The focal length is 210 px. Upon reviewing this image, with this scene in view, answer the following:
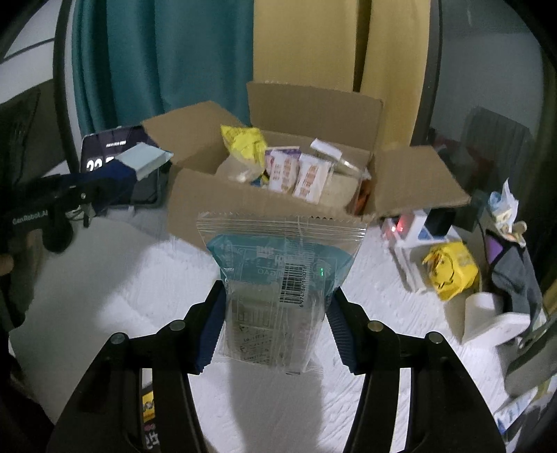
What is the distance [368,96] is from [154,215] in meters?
0.454

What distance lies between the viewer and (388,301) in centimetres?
26.4

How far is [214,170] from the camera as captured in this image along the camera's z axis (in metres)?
0.366

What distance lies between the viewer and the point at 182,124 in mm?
314

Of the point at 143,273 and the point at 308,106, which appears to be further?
the point at 308,106

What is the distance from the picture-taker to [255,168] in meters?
0.298

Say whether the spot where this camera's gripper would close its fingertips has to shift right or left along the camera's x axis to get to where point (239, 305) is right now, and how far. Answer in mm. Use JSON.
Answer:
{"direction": "left", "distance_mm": 21}

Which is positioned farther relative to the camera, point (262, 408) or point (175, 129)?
point (175, 129)

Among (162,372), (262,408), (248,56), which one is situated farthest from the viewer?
(248,56)

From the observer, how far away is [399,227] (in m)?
0.347

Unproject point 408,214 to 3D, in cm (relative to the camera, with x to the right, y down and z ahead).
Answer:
(22.4, -2.1, 31.8)

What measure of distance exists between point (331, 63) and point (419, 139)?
22.4 centimetres

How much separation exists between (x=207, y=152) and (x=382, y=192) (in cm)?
27.6

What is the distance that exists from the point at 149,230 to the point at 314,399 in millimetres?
369

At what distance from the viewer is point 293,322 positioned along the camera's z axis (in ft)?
0.328

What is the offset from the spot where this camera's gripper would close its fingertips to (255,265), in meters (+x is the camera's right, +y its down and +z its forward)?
(-0.012, -0.018, -0.024)

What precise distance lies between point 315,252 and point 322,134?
1.156ft

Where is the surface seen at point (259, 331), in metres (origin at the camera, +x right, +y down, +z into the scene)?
(-0.009, 0.055, 0.103)

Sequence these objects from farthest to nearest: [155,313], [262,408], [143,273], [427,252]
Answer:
[427,252] → [143,273] → [155,313] → [262,408]

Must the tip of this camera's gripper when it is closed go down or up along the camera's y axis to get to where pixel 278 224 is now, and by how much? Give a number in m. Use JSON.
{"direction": "up", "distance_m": 0.038}

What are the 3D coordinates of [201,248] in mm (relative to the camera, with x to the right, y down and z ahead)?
(-107, 31, 290)

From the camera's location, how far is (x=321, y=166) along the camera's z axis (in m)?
0.297

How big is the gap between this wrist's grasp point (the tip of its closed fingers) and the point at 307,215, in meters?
0.104

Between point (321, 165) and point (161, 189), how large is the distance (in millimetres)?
318

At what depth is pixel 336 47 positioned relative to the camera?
251mm

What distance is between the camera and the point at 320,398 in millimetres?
167

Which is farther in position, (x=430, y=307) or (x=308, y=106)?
(x=308, y=106)
